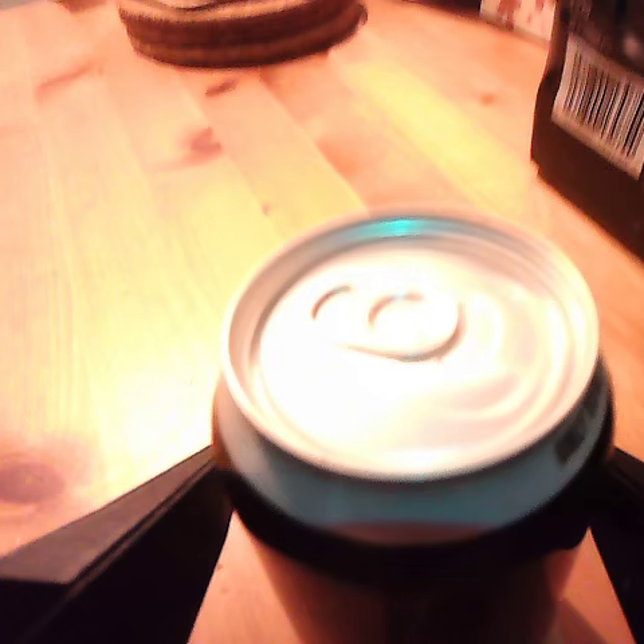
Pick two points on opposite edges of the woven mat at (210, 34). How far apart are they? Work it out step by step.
Actual span ≈ 16.6 cm
Edges: (128, 34), (352, 34)
Apparent span = 352 − 128 = 224 px
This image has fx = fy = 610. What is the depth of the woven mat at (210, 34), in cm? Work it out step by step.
Depth = focal length × actual span / apparent span = 610 × 16.6 / 224 = 45.2 cm
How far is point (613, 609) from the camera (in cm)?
16.6
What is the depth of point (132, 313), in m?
0.26
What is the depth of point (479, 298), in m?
0.10
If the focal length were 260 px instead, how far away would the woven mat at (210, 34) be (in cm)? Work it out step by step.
Depth = focal length × actual span / apparent span = 260 × 16.6 / 224 = 19.3 cm
